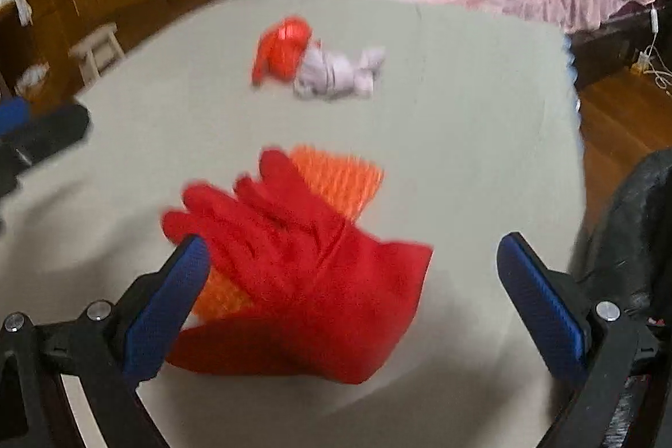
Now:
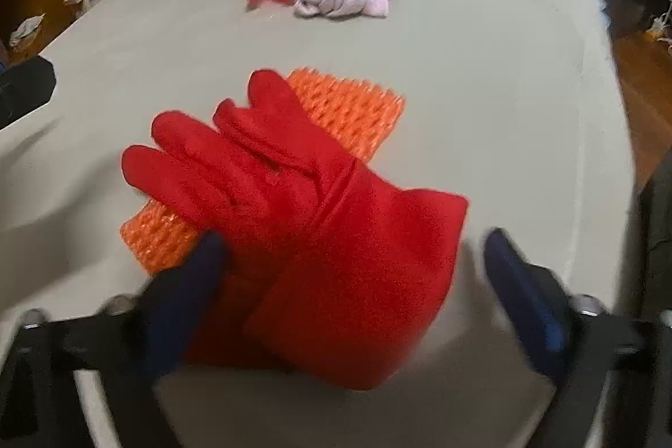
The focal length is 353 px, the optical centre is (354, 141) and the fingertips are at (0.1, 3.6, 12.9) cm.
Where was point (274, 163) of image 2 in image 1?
[283, 222]
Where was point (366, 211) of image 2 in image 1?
[353, 258]
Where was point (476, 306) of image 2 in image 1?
[438, 326]
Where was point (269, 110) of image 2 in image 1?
[278, 182]
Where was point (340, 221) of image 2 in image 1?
[334, 265]
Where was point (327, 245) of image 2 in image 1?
[325, 283]
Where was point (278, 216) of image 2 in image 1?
[288, 262]
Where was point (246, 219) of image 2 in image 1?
[263, 265]
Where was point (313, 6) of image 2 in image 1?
[309, 86]
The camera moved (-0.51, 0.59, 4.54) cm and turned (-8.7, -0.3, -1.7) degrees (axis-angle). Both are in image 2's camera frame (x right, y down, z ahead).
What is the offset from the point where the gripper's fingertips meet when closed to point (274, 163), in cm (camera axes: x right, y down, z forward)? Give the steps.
Same point in image 1: (283, 222)
Lens distortion: too large to triangulate
Estimated depth ≈ 13.6 cm
Right of the camera = (x - centre x) * depth / focal length = (274 - 354) * 13.6 / 353 = -3.1 cm
Down from the camera = (y - centre y) * depth / focal length = (163 - 141) * 13.6 / 353 = 0.8 cm
From the fingertips = (right, down, depth) - fingertips = (-3.1, 0.8, 13.6) - (0.1, 3.6, 12.9) = (-3.2, -2.8, 0.7) cm
If I closed now, would that point be between the fingertips? no
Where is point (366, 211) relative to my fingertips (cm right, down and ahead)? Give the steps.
Same point in image 1: (353, 258)
Lens distortion: small
With the camera's turn undone = (353, 258) rotated by (8.7, 0.3, 1.7) degrees = (352, 201)
Shift in x = 352 - 366 = -14 px
Pixels from centre = 352 - 354 = -2 px
Depth = (focal length * move right - pixels from centre * move ahead) / shift = (353 * (-0.51) - (-2) * 4.54) / (-14) = (-180.03 - (-9.08)) / (-14) = -170.95 / (-14) = 12.2 cm
Right of the camera = (x - centre x) * depth / focal length = (366 - 354) * 12.2 / 353 = 0.4 cm
Down from the camera = (y - centre y) * depth / focal length = (211 - 141) * 12.2 / 353 = 2.4 cm
From the fingertips = (right, down, depth) - fingertips = (0.4, 2.4, 12.2) - (0.1, 3.6, 12.9) = (0.3, -1.2, -0.7) cm
If I closed now, would that point be between the fingertips? maybe
